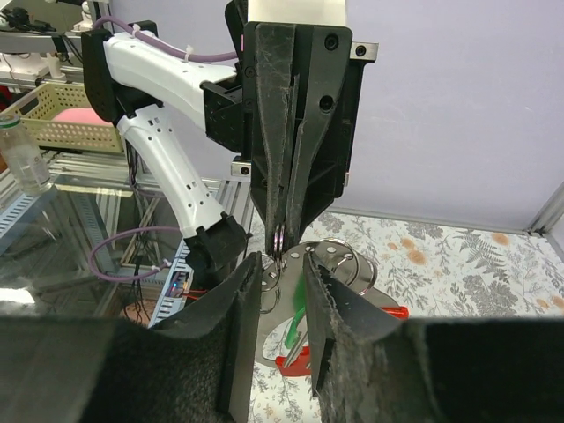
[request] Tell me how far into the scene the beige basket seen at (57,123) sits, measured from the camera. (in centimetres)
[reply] approx. 83.6cm
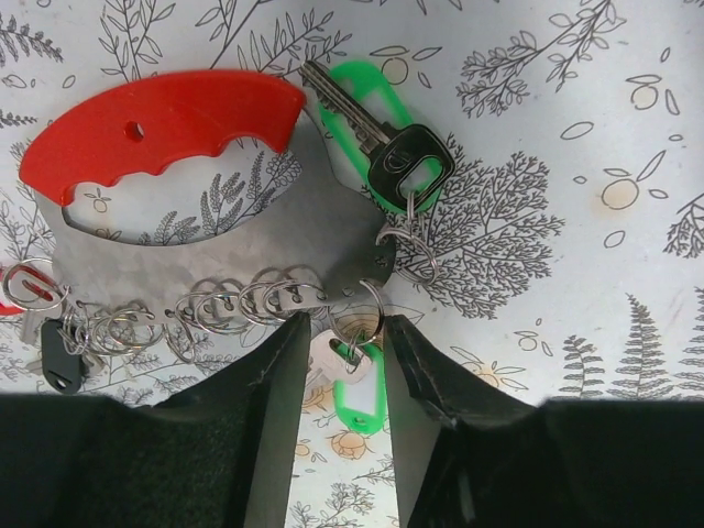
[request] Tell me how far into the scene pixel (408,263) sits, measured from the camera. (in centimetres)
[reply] approx. 14.5cm
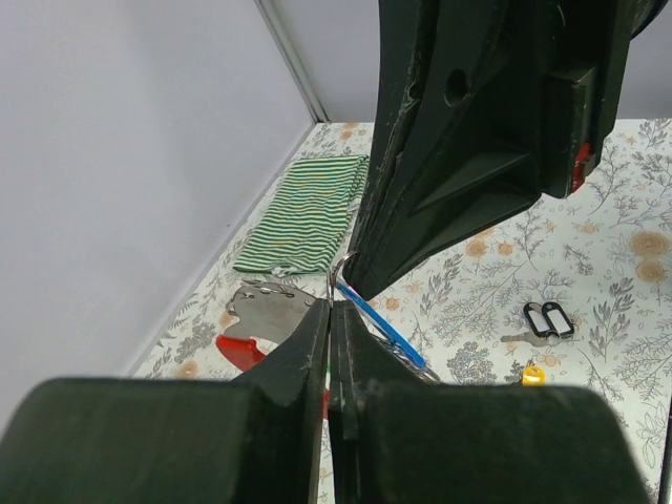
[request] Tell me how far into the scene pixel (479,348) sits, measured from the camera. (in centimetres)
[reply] approx. 49.3cm
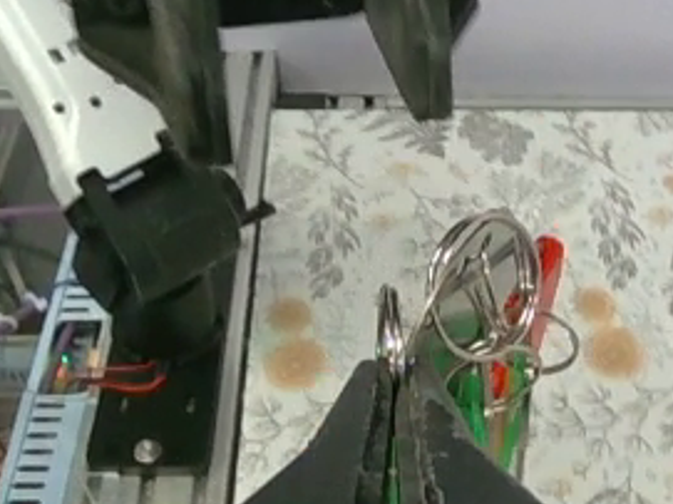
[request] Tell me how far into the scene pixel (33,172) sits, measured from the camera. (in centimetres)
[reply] approx. 76.6cm
